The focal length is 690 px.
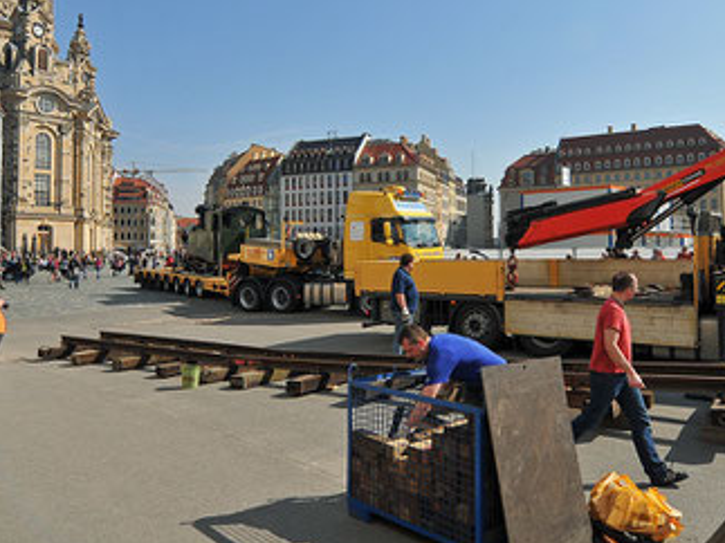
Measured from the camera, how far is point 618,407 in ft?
25.8

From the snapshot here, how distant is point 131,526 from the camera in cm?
535

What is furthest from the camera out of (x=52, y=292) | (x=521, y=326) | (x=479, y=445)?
(x=52, y=292)

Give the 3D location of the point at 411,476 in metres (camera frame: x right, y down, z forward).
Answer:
(0.35, 1.43, 5.02)

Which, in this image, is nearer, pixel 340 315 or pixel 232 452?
pixel 232 452

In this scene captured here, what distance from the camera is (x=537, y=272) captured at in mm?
13136

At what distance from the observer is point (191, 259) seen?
32561mm

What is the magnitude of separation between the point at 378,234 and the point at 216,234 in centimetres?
1198

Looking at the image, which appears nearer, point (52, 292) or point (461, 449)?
point (461, 449)

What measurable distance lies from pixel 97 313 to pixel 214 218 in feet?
22.9

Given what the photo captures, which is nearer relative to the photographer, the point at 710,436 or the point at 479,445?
the point at 479,445

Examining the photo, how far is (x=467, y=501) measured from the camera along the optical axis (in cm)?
461

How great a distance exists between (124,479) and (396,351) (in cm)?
704

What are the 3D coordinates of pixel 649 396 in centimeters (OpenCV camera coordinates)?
(342, 146, 837)

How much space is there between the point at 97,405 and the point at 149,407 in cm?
76

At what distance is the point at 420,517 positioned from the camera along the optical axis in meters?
4.97

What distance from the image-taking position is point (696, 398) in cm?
918

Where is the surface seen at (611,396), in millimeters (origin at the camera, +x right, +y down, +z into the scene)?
(2188, 1078, 6180)

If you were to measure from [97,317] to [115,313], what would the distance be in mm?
1378

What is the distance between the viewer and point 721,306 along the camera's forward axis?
9.93 m

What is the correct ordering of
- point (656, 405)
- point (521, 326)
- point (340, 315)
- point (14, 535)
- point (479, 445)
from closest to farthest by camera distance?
1. point (479, 445)
2. point (14, 535)
3. point (656, 405)
4. point (521, 326)
5. point (340, 315)

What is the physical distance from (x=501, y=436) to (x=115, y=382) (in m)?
8.29

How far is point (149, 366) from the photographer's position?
12422 millimetres
